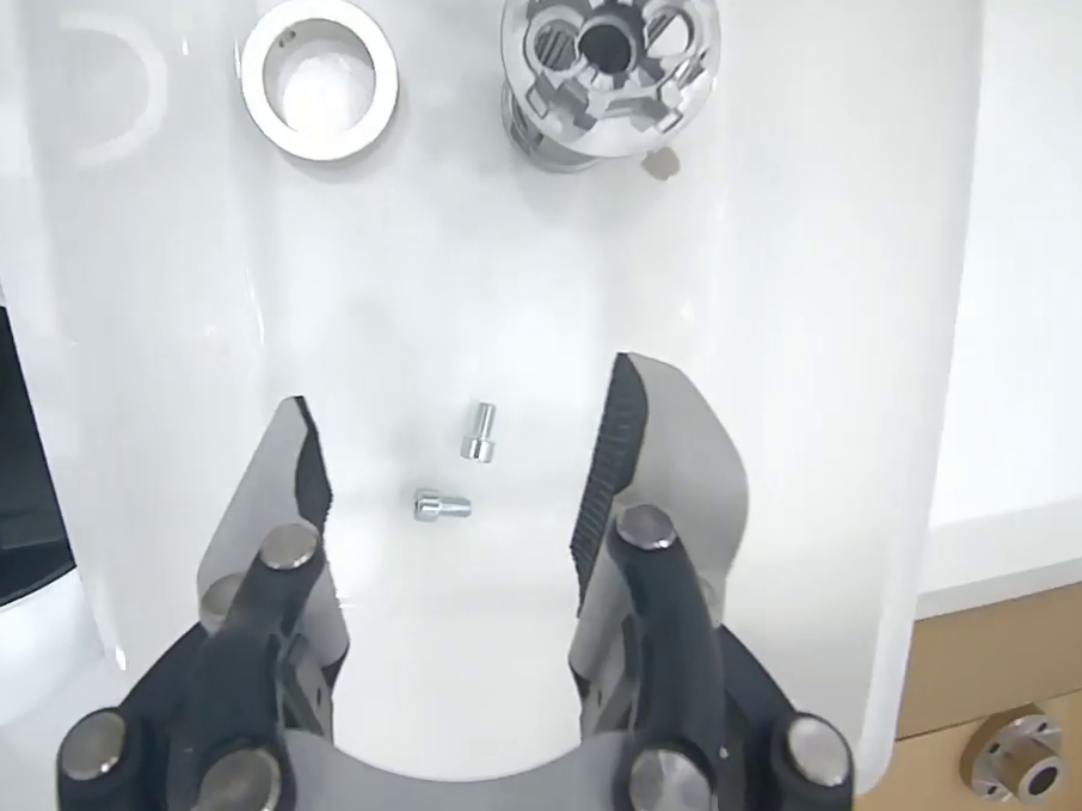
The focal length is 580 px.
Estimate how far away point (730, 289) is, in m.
0.220
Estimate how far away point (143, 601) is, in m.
0.226
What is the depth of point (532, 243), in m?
0.211
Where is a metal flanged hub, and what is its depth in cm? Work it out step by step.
Pixel: (612, 25)
Opposite edges: (502, 49), (719, 35)
Apparent size = sqrt((719 - 502)^2 + (49 - 35)^2) = 217 px
Physical size: about 5.7 cm
Distance = focal length * physical size / apparent size = 580 * 5.7 / 217 = 15.2 cm
